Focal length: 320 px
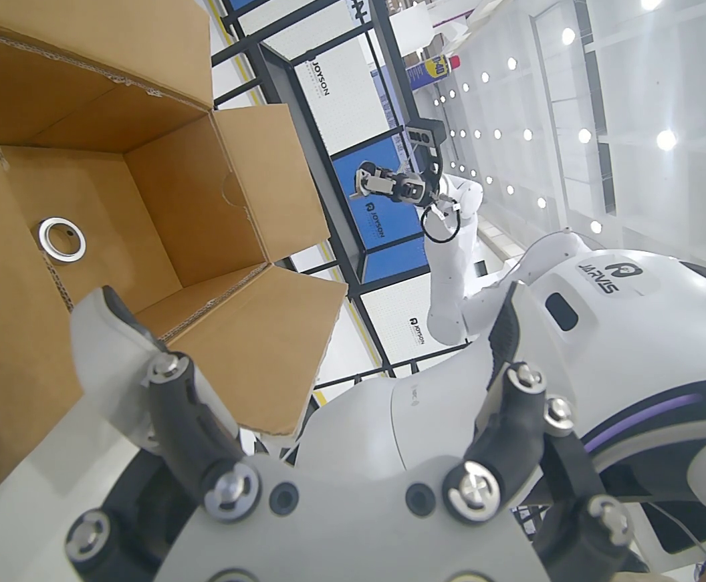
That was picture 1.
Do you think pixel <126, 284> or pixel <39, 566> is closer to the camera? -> pixel <39, 566>
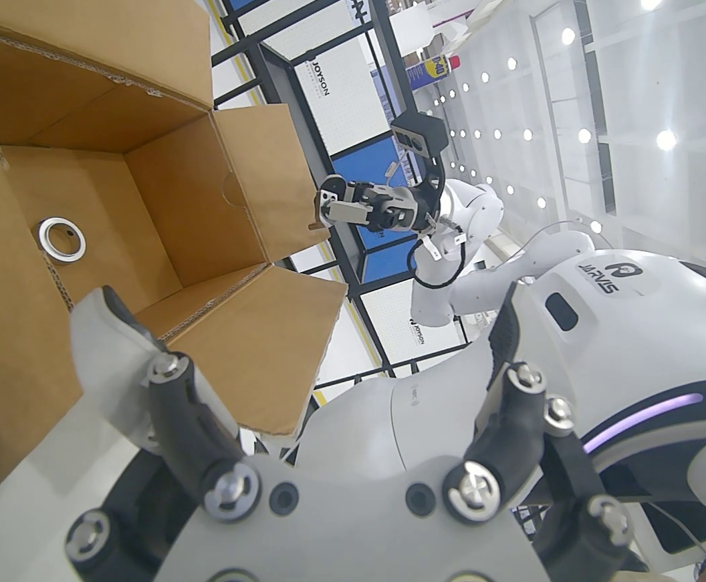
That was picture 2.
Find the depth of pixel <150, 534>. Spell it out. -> three inches
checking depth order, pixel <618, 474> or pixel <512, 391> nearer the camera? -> pixel <512, 391>
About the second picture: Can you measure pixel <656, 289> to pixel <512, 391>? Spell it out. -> fourteen inches
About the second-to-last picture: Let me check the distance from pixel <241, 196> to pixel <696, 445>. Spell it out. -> twenty-two inches
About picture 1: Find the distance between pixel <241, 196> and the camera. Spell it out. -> eighteen inches
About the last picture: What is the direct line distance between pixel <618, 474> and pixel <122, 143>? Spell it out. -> twenty-eight inches
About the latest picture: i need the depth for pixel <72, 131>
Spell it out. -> thirteen inches
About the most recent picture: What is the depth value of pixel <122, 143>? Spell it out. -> sixteen inches
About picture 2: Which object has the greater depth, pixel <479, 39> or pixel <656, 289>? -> pixel <479, 39>
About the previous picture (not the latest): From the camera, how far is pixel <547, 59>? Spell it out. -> one hundred seventy inches
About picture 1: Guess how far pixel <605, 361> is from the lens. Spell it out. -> twelve inches
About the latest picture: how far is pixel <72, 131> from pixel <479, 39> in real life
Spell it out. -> two hundred seventy-four inches
